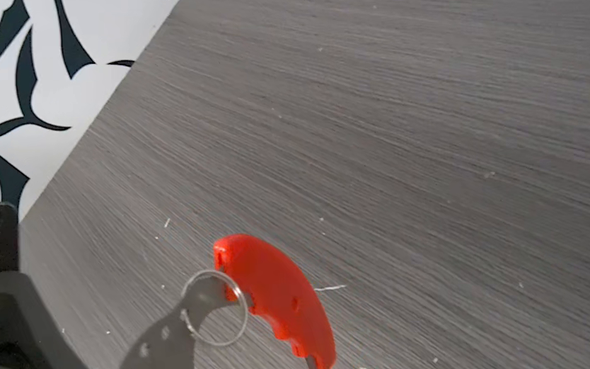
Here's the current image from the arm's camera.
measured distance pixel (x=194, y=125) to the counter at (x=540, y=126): 30.8 cm.
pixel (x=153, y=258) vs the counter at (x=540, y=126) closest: The counter at (x=540, y=126).
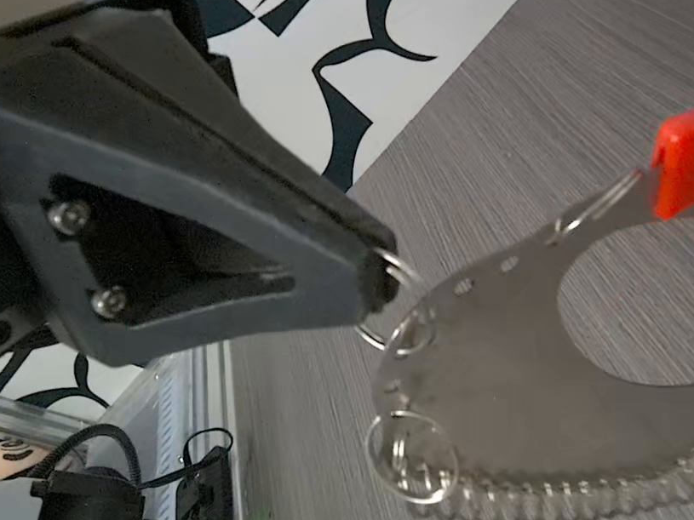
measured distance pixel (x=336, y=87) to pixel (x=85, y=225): 51.6 cm.
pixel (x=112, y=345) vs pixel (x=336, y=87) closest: Pixel (x=112, y=345).
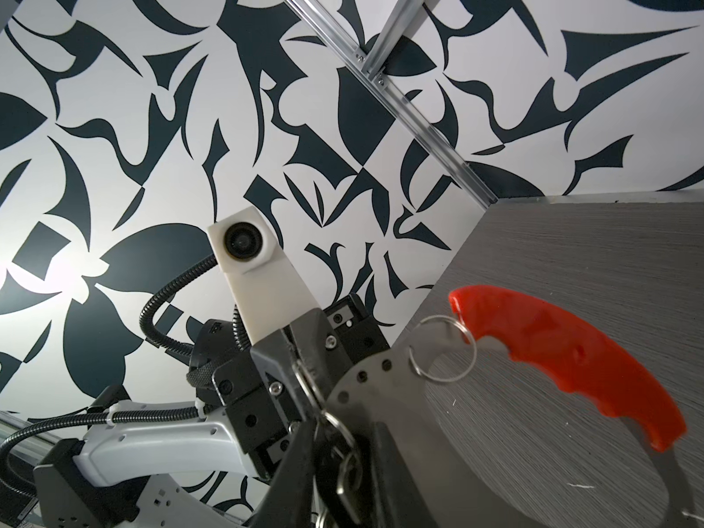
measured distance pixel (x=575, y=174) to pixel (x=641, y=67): 20.2 cm.
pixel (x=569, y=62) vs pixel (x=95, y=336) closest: Pixel (x=569, y=62).
